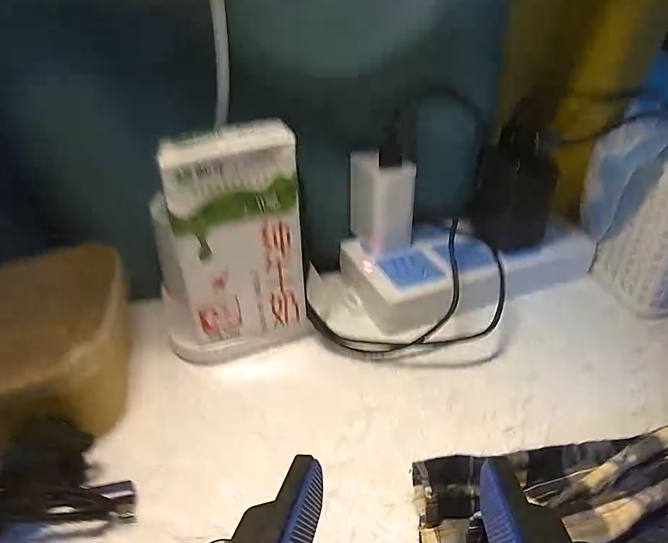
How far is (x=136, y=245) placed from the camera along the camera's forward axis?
0.268 m

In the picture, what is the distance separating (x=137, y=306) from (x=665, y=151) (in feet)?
1.218

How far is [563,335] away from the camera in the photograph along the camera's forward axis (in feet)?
0.835

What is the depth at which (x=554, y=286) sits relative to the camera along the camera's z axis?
0.298m

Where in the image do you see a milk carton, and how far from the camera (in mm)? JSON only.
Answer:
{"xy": [232, 240], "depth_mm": 214}

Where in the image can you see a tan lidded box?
(15, 348)

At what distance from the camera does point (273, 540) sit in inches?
3.00

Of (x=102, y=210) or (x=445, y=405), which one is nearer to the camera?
(x=445, y=405)

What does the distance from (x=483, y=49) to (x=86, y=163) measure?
0.231 metres

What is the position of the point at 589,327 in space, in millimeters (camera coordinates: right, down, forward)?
(170, 33, 260)

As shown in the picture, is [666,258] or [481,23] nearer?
[481,23]

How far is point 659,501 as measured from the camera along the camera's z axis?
0.114 meters

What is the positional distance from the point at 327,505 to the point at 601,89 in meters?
0.309

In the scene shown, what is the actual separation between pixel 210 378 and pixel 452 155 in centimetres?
19.7

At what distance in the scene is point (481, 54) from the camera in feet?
0.728

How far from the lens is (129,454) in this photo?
0.191 m

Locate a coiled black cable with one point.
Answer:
(1, 507)

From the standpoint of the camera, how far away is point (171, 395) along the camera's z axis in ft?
0.735

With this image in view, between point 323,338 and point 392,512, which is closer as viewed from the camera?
point 392,512

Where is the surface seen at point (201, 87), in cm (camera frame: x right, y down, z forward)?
(-7.5, -10.4, 22.6)
